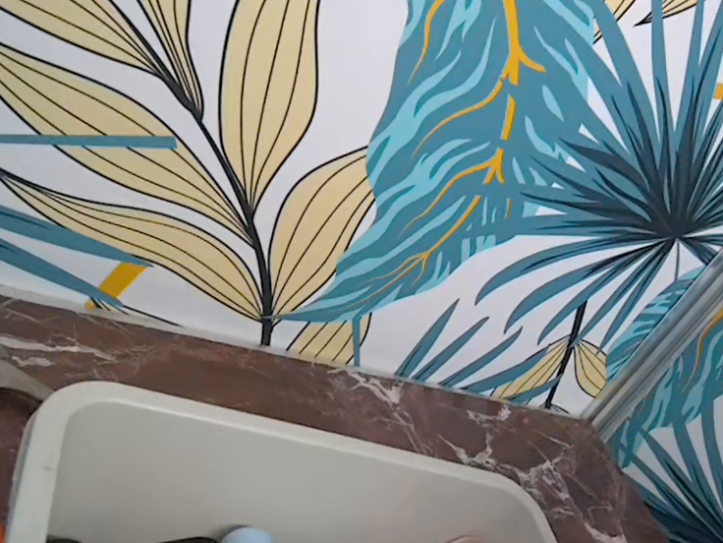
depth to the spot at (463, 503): 40.4 cm
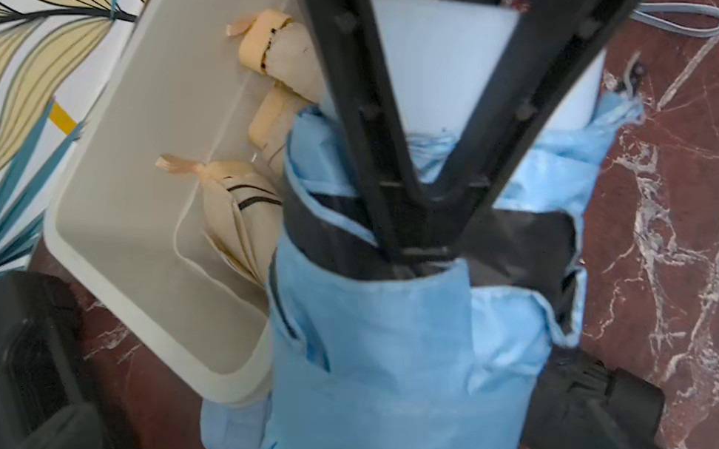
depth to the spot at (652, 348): 30.6 cm
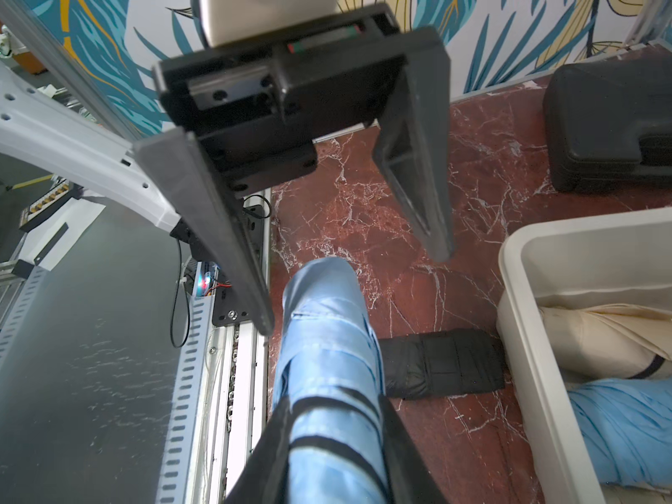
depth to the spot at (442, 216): 11.9 cm
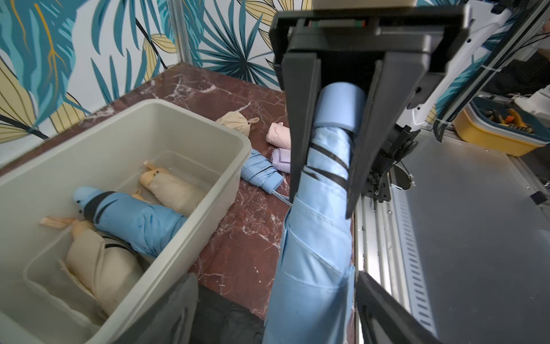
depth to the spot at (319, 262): 8.9 cm
